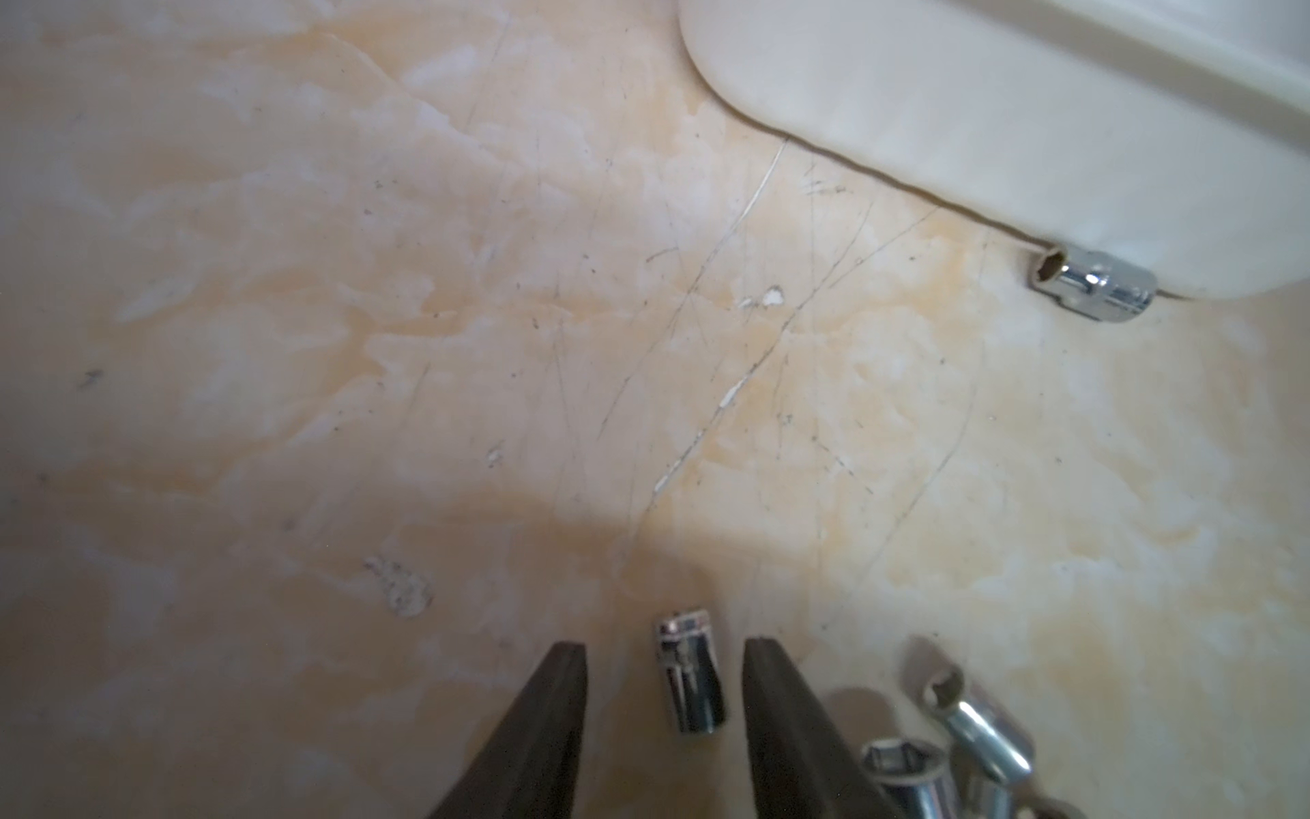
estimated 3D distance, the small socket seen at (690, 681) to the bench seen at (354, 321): 11.5 centimeters
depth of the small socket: 9.8 centimeters
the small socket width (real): 1.1 centimeters
